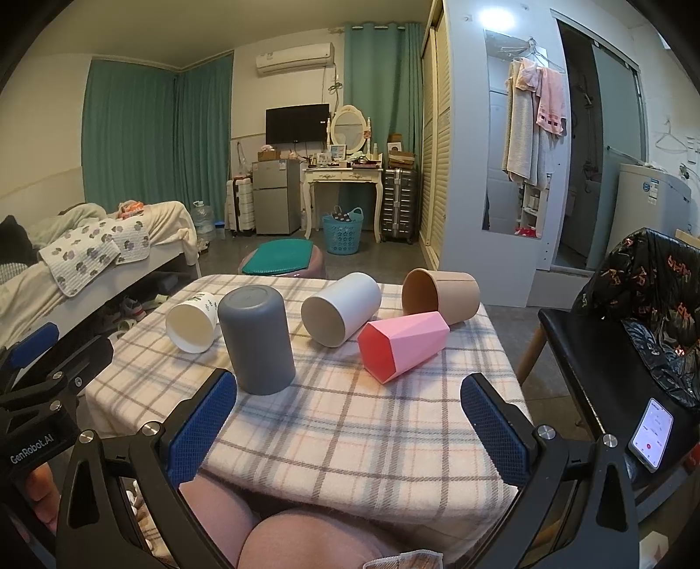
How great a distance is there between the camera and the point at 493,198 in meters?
1.213

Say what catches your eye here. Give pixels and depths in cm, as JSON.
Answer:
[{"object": "plain white cup", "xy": [341, 309], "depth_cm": 30.9}]

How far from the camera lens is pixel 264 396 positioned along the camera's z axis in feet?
0.855

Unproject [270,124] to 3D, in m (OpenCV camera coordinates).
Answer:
(-0.895, -1.923, 2.517)

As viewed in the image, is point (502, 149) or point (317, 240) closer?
point (502, 149)

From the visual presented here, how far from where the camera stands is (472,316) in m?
0.363

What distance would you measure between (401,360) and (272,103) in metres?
3.291

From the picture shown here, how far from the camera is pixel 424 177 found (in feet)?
7.697

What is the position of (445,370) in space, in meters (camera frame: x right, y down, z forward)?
(0.113, 0.090, 0.295)

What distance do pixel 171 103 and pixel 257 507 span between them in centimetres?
430.3

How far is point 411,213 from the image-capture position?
7.845 ft

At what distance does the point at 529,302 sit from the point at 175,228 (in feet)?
7.548

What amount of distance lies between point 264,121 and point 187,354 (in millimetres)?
3170

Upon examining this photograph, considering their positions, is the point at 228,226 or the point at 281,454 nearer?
the point at 281,454

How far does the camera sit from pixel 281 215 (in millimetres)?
2686

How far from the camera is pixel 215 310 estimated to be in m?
0.346

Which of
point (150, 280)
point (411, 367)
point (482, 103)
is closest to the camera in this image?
point (411, 367)

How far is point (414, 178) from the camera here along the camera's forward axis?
2.273 m
